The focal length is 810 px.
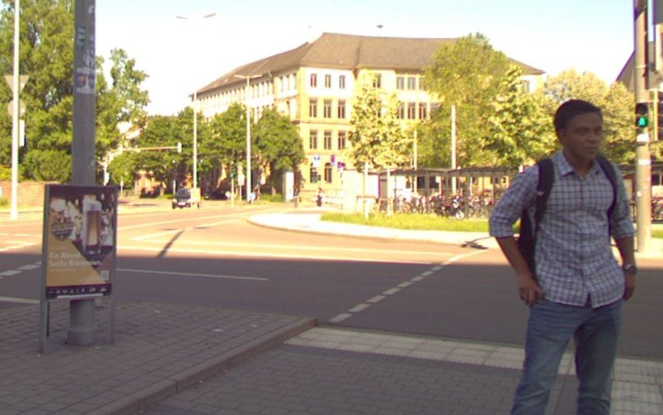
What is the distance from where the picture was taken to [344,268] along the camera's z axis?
1325 cm

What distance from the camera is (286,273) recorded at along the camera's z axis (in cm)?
1250

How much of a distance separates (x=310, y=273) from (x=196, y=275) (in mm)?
1733

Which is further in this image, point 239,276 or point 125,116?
point 125,116

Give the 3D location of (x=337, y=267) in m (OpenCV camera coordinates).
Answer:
(0.05, 0.94, 13.56)

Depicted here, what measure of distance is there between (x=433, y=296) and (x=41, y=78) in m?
71.9

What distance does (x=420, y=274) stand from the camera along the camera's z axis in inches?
502

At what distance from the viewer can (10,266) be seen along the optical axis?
500 inches

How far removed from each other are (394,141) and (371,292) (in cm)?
2338

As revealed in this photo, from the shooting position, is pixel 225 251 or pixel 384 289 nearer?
pixel 384 289

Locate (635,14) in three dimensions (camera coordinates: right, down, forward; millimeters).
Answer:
(6339, -4055, 18618)

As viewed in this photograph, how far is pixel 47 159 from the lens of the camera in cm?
7193

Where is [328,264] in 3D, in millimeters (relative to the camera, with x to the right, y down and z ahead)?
(-99, 922, 13851)

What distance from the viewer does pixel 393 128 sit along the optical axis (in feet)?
110

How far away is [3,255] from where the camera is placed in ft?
47.3

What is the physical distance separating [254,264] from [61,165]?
209 ft

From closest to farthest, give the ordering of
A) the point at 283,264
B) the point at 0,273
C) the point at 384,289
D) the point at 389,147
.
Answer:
the point at 384,289, the point at 0,273, the point at 283,264, the point at 389,147

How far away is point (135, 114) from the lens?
75298mm

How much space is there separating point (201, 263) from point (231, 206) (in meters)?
52.4

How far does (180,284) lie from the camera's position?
36.0 ft

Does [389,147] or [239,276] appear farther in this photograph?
[389,147]

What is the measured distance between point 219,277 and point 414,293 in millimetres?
2887

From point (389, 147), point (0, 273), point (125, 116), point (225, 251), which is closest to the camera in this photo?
point (0, 273)
